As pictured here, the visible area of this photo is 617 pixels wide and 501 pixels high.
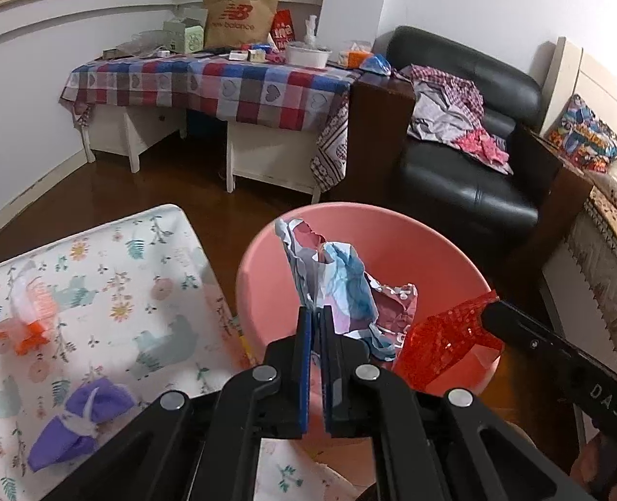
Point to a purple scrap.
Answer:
(81, 415)

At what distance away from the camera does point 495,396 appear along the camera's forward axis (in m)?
0.671

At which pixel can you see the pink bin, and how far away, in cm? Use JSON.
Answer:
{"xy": [414, 231], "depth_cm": 30.0}

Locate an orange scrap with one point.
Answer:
(27, 324)

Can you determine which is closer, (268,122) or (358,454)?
(358,454)

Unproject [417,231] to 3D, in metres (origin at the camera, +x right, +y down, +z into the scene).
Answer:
(0.114, -0.019, 0.298)

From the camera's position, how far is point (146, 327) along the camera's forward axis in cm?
20.6

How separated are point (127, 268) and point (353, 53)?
1.180m

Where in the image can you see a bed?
(616, 251)

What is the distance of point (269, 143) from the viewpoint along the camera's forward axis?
1.005 m

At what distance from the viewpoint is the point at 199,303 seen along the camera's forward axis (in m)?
0.223

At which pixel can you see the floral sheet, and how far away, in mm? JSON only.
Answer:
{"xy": [135, 299], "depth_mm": 221}

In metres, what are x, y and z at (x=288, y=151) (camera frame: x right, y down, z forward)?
(-0.070, -0.349, 1.003)

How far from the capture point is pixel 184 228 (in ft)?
0.917

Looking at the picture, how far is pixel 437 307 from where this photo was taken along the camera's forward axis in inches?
11.58

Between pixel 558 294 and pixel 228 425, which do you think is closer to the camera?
pixel 228 425

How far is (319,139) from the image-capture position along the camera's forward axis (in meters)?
0.870

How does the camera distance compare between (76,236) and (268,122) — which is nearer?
(76,236)

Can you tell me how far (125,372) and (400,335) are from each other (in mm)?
191

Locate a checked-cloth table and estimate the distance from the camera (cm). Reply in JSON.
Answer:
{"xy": [221, 83], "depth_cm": 83.1}

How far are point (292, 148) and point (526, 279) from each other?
105.8 centimetres

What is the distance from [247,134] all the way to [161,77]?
1.351ft

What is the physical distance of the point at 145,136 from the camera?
119.2 centimetres
